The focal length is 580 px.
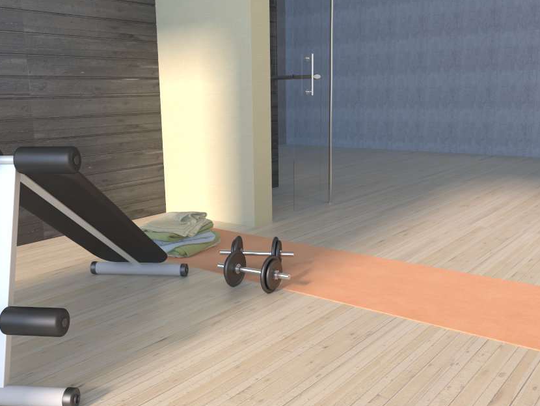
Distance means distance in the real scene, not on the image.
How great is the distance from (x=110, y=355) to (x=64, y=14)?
8.04 ft

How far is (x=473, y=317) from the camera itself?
2309mm

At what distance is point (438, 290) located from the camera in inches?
103

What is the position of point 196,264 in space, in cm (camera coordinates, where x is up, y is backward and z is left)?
(-33, -307, 39)

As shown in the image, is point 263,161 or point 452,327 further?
point 263,161

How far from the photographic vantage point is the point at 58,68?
361 cm

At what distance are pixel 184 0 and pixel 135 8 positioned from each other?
35cm

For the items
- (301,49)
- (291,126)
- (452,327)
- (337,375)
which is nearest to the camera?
(337,375)

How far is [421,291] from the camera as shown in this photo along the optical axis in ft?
8.58

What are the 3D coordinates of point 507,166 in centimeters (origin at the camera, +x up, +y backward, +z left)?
(42, -680, -277)

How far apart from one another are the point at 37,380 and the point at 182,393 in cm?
49

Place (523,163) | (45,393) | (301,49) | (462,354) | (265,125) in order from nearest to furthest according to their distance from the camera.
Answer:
(45,393) → (462,354) → (265,125) → (301,49) → (523,163)

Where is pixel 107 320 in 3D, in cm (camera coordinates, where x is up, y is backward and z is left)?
(-48, -233, 66)

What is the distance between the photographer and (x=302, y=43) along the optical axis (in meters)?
4.20

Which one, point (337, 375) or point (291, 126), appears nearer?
point (337, 375)

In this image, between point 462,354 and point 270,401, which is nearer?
point 270,401

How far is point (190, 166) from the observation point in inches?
166

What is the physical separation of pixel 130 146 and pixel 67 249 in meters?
1.00

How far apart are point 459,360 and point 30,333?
1.37m

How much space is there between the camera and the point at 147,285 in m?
2.76

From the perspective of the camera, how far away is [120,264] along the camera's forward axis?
9.49 feet

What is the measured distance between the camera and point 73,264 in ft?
10.2

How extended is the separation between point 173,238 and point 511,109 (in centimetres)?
612
